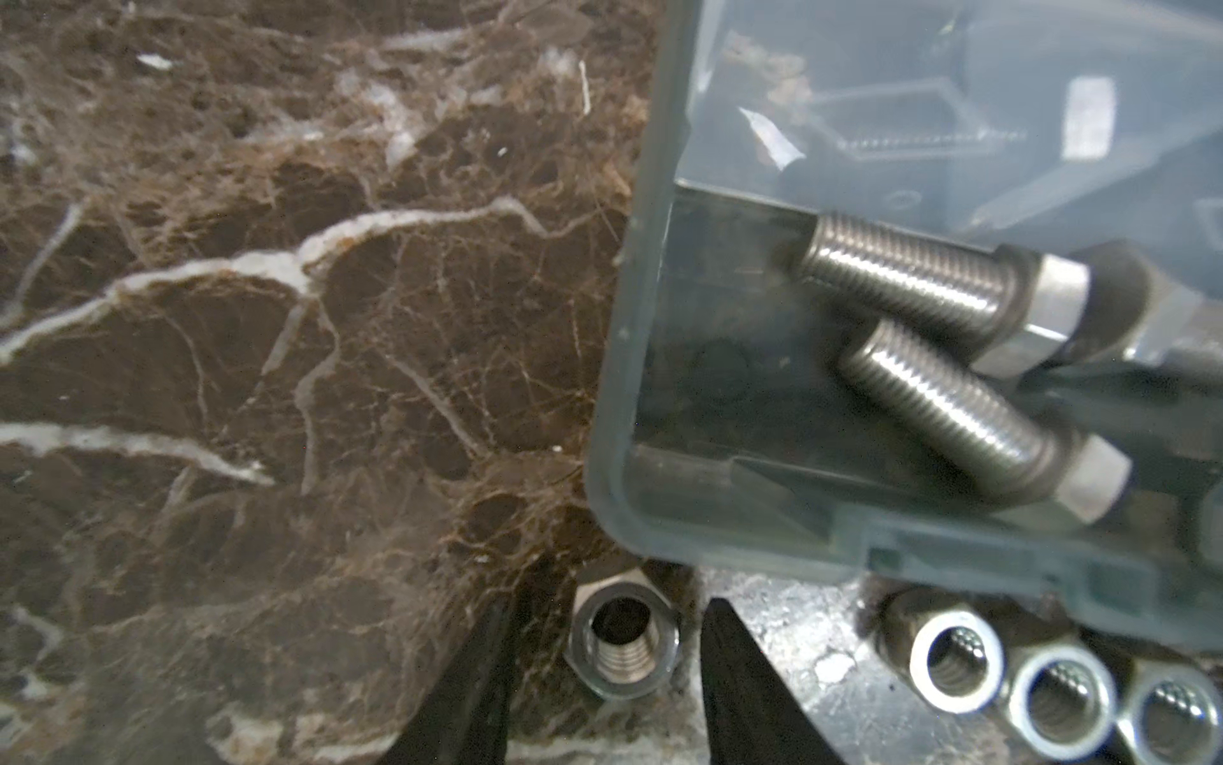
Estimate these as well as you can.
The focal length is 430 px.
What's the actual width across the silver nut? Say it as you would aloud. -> twenty-six millimetres
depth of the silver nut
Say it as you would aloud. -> one hundred one millimetres
